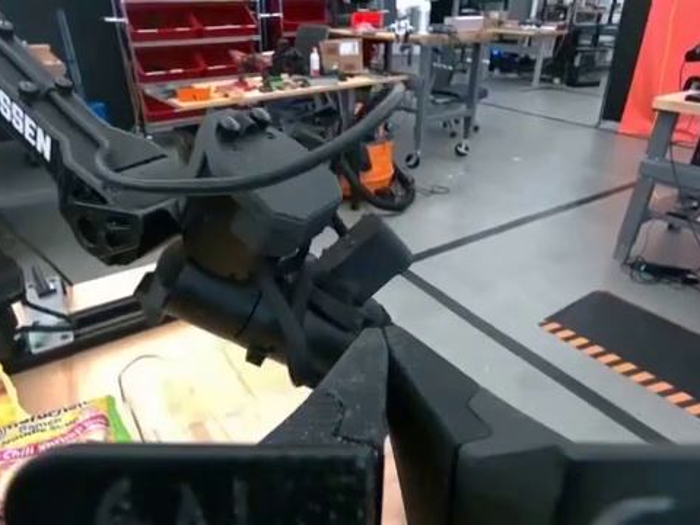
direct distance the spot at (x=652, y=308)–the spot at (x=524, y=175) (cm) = 174
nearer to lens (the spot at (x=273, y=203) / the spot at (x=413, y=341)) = spot at (x=413, y=341)
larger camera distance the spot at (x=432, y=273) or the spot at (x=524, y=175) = spot at (x=524, y=175)
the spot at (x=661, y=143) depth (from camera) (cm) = 226
